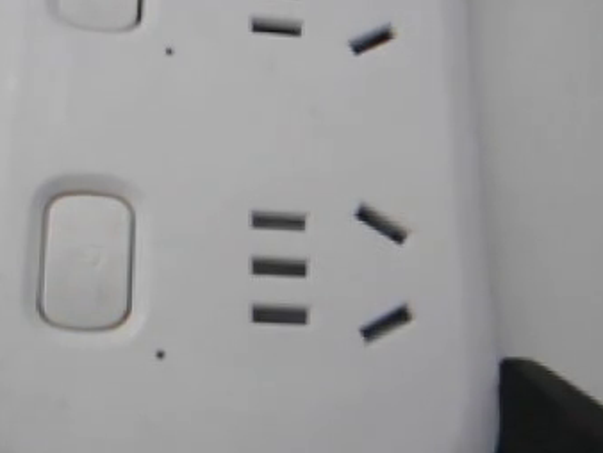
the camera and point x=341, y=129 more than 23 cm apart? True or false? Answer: false
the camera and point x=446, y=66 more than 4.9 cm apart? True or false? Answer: true
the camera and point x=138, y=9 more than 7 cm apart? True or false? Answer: true
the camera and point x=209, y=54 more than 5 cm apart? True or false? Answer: true
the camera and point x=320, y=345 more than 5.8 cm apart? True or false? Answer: true
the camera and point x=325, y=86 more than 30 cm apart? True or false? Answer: false
